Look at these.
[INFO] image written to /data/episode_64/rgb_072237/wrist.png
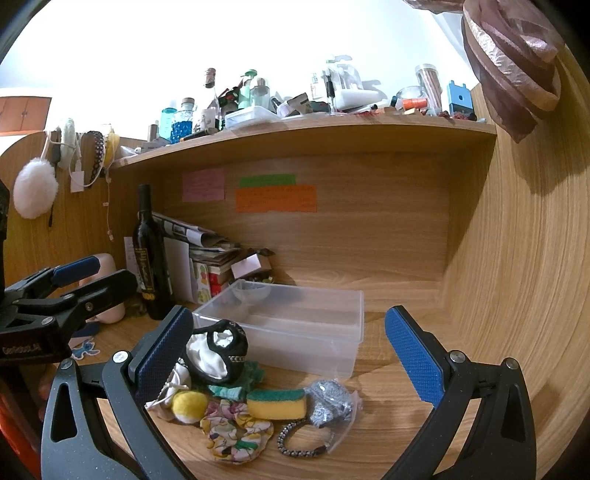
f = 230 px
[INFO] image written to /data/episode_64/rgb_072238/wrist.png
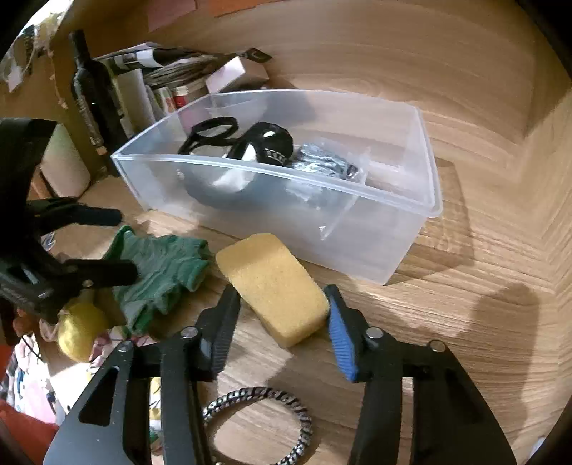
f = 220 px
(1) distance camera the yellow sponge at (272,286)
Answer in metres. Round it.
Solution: Looks like 0.10 m.
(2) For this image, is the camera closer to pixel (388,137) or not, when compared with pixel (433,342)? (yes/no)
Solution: no
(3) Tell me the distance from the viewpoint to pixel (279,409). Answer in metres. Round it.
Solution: Close to 0.09 m.
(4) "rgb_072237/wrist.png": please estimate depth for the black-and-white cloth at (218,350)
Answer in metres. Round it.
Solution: 0.24 m.
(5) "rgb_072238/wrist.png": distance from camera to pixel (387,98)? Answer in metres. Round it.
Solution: The camera is 0.24 m from pixel (387,98).
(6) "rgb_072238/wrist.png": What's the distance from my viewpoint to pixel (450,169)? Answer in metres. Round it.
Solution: The depth is 0.20 m.
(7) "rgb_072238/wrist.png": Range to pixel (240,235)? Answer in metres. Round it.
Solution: Around 0.17 m.
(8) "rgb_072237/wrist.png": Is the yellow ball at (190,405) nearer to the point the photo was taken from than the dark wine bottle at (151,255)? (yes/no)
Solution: yes
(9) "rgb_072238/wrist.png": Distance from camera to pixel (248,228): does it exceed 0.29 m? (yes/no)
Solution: no
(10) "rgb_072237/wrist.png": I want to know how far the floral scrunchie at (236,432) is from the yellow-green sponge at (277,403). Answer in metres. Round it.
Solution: Close to 0.06 m.
